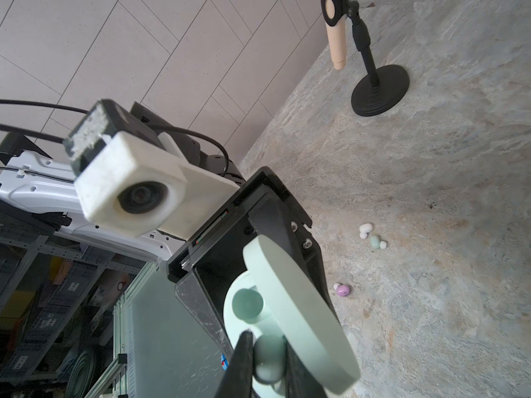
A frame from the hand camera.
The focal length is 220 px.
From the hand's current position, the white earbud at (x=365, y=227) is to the right.
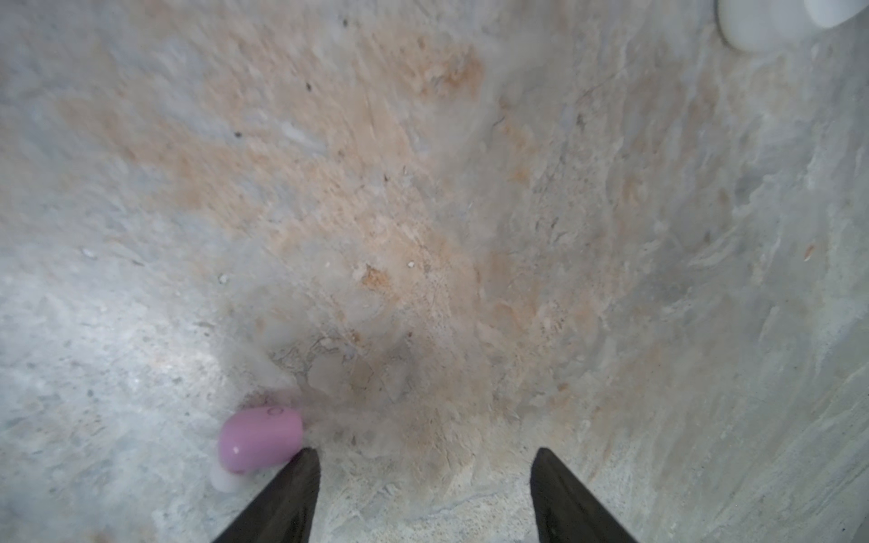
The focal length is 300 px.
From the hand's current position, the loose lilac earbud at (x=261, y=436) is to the left.
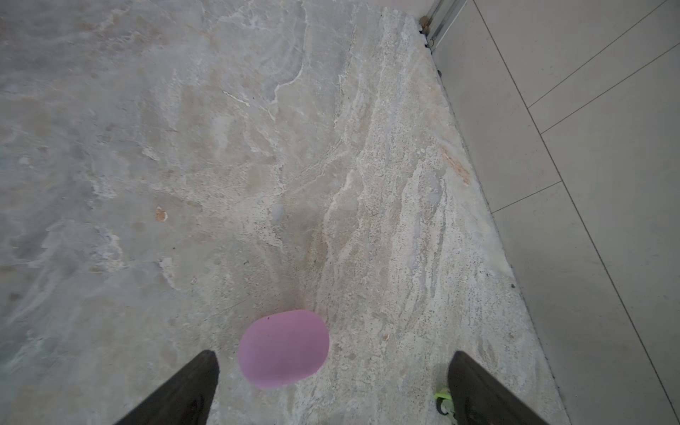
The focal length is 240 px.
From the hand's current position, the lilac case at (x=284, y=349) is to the left.
